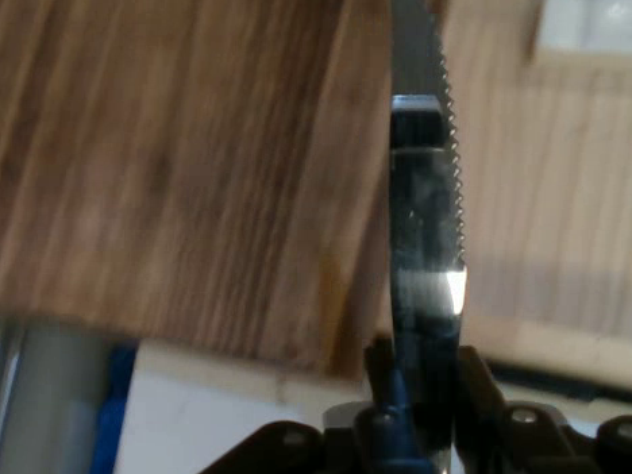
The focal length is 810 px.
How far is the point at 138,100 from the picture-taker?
0.430 metres

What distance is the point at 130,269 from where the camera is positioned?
0.404m

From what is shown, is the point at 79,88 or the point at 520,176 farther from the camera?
the point at 520,176

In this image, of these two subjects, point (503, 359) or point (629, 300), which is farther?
point (629, 300)

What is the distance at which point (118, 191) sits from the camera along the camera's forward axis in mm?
417

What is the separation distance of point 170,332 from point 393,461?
0.934ft

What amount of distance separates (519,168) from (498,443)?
38.1cm

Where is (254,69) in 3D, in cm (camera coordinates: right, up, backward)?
(-3.2, 8.6, -42.0)

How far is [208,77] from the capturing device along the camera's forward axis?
1.391 ft

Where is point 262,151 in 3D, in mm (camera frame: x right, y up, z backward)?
(-27, 42, -406)

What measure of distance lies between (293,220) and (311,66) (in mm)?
81

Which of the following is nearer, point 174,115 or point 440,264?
point 440,264

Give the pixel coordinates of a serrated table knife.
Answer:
[424, 182]

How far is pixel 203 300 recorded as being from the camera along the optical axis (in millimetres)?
391

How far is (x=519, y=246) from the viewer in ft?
1.594

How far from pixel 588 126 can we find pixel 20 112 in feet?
1.067

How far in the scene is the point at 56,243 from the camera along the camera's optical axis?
0.418m

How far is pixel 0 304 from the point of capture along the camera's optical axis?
42.3cm
